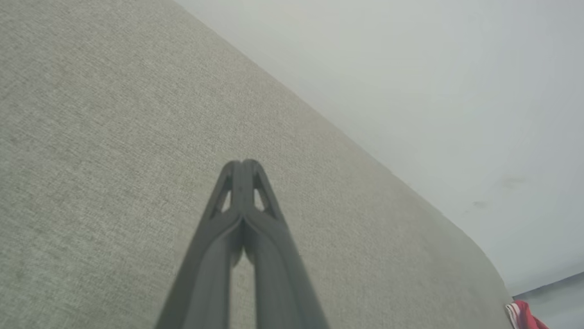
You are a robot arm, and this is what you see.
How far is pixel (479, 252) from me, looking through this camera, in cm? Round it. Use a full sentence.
In camera coordinates, pixel (479, 252) has a depth of 66 cm.

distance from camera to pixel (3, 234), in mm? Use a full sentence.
Seen from the camera, pixel (3, 234) lies at a depth of 132 mm.

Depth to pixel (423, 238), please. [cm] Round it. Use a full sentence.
In camera coordinates, pixel (423, 238) has a depth of 47 cm.

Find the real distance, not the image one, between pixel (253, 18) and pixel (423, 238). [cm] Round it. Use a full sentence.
Measured in 3D, the distance from pixel (253, 18) to pixel (423, 238) is 48 cm.

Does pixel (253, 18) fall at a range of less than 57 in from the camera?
yes

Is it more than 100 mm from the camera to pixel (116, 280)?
yes

